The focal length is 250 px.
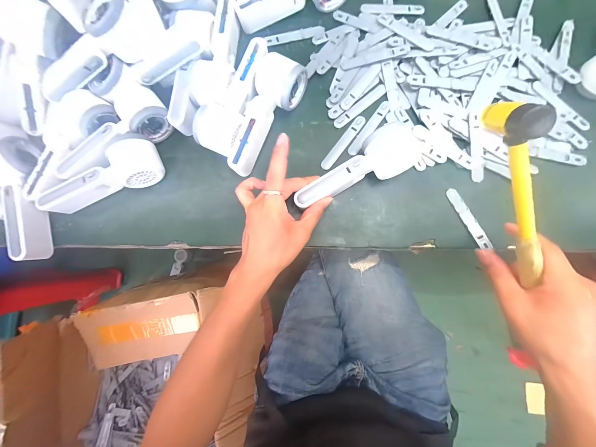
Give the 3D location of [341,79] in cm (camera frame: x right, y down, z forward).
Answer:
(6.4, -21.1, 37.0)

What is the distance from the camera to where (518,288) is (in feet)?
0.87

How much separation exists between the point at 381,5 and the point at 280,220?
1.208 feet

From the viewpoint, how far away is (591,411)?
0.767ft

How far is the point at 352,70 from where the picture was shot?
14.43 inches

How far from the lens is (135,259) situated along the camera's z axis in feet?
3.81

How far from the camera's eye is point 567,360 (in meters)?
0.24

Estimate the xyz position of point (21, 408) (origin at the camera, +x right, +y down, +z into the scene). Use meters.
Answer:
(-0.473, 0.317, 0.432)

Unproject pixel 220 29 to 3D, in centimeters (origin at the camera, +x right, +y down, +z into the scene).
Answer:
(-10.6, -26.7, 34.7)

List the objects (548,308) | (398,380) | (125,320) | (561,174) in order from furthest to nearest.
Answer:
1. (125,320)
2. (398,380)
3. (561,174)
4. (548,308)

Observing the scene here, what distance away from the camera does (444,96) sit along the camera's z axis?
0.35 m

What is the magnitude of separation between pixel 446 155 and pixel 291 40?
0.29 metres

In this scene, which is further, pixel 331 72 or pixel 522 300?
pixel 331 72

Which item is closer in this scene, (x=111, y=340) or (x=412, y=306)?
(x=412, y=306)

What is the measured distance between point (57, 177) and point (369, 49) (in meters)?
0.46

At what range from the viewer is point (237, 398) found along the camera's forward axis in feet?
1.83

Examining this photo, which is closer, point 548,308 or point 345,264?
point 548,308

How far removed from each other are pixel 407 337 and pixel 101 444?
0.73 meters

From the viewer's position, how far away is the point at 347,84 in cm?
36.4

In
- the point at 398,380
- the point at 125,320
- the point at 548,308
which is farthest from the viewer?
the point at 125,320

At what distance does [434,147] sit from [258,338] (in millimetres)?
541

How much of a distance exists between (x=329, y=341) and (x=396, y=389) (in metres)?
0.12

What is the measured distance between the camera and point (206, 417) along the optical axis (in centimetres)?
30.2
